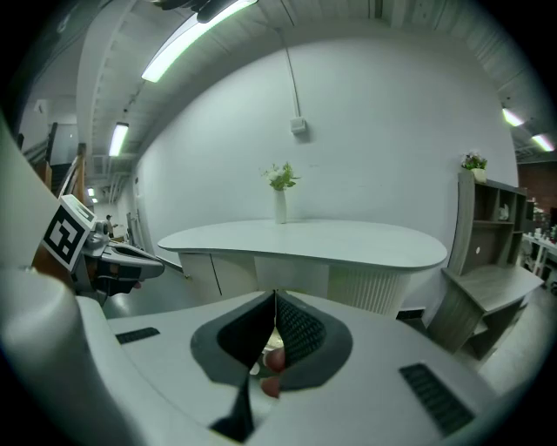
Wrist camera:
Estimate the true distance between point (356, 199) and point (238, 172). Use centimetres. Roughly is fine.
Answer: Approx. 80 centimetres
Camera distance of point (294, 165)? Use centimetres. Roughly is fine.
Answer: Approx. 75 centimetres
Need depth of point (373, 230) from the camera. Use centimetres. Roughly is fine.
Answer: Approx. 42 centimetres
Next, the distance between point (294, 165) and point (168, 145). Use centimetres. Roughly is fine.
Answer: Approx. 172 centimetres
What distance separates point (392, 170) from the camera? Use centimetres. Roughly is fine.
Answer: Approx. 55 centimetres
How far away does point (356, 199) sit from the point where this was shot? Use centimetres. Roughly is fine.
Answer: Approx. 65 centimetres
